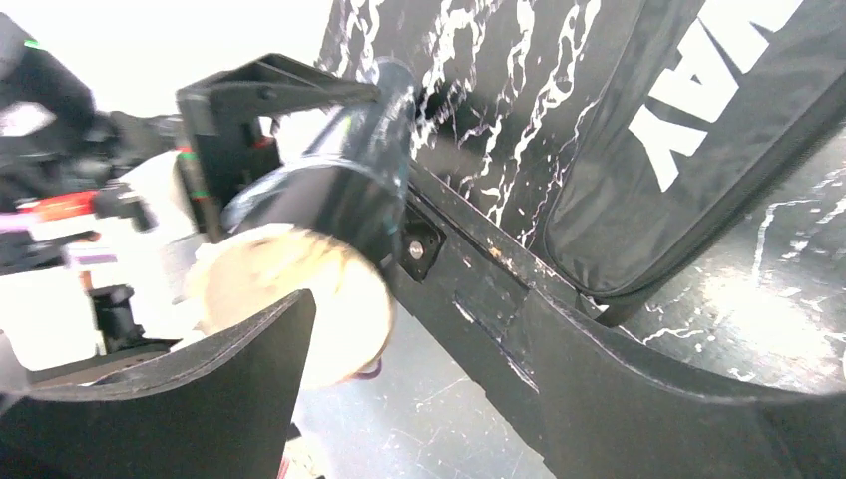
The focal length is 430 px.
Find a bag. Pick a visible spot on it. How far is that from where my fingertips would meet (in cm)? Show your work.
Where the fingertips would meet: pixel (418, 302), depth: about 14.9 cm
Bag: pixel (720, 102), depth: about 27.7 cm
Ahead = object depth - fingertip depth = 27.7 - 14.9 = 12.8 cm
Right of the fingertips: about 19.5 cm
Down from the fingertips: about -11.2 cm
Straight-line distance = sqrt(ahead^2 + right^2 + down^2) = sqrt(12.8^2 + 19.5^2 + (-11.2)^2) = 25.9 cm
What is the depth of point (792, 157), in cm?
25.6
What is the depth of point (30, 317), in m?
0.351
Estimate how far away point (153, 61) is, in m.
0.564
